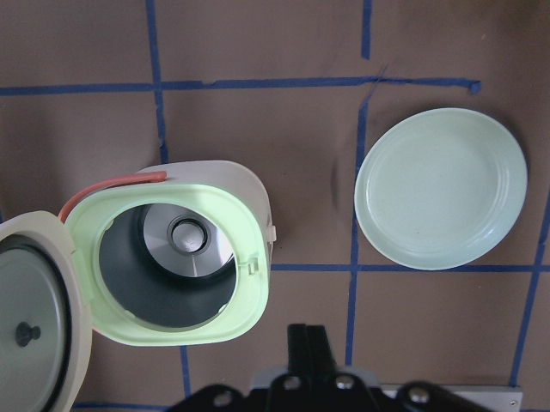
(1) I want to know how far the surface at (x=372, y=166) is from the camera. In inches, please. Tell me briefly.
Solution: Along the camera's viewing axis, the surface at (x=372, y=166) is 18.9 in out.
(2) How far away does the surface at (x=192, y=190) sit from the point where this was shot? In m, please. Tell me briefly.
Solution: Along the camera's viewing axis, the surface at (x=192, y=190) is 0.343 m out.
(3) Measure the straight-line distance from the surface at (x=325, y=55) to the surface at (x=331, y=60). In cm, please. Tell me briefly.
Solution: The distance separating the surface at (x=325, y=55) and the surface at (x=331, y=60) is roughly 0.9 cm.
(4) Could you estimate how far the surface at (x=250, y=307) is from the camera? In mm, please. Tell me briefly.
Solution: From the lens, the surface at (x=250, y=307) is about 359 mm away.
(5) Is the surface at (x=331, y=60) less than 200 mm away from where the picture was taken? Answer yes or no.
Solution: No.
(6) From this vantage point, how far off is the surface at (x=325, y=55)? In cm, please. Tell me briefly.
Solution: The surface at (x=325, y=55) has a depth from the camera of 45.5 cm.
